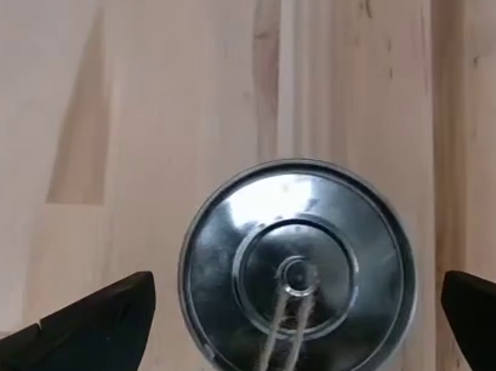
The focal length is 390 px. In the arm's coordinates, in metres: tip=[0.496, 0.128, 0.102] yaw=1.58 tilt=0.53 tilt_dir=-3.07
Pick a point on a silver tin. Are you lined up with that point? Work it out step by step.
Silver tin: pixel (295, 278)
Going straight down, the gripper lands at: (304, 286)
Gap right in the picture ≈ -0.003 m
Gap up in the picture ≈ 0.003 m
Picture right, in the arm's axes = (cos(yaw), sin(yaw)) = (cos(1.58), sin(1.58)) = (-0.009, 1.000)
Picture up, in the arm's axes = (-sin(yaw), cos(yaw)) = (-1.000, -0.009)
Move = gap right * picture right + gap up * picture up = -0.003 * (-0.009, 1.000) + 0.003 * (-1.000, -0.009) = (-0.003, -0.003) m
Goal = tip + move = (0.496, 0.128) + (-0.003, -0.003) = (0.493, 0.125) m
Distance to move = sqrt((-0.003)^2 + (-0.003)^2) = 0.004 m
Lined up (within 0.02 m)? 0.004 < 0.02, so yes
